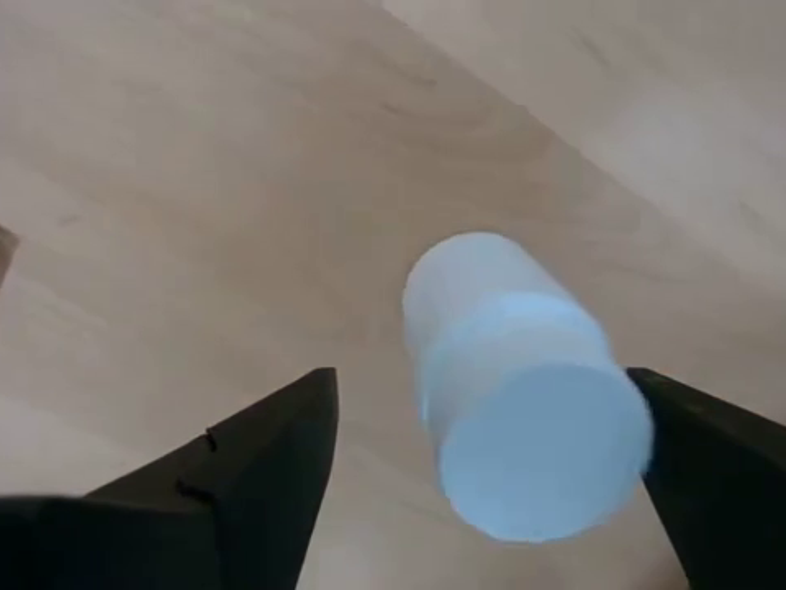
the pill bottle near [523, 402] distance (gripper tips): 1.0in
